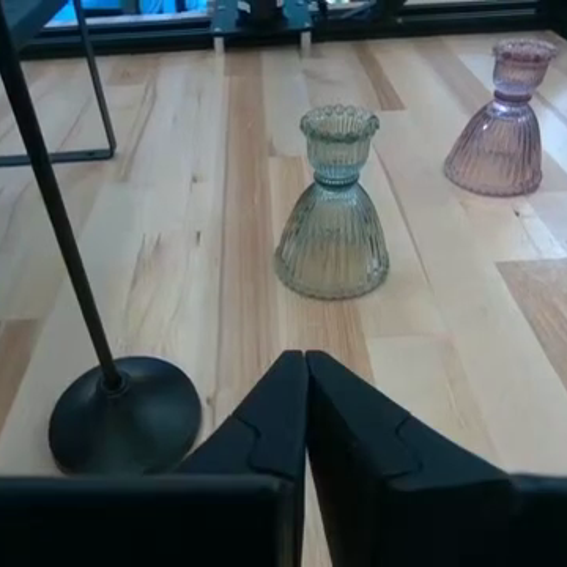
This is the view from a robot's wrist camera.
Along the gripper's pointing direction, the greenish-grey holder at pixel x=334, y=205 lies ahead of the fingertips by 7.4 inches.
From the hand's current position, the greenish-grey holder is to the right.
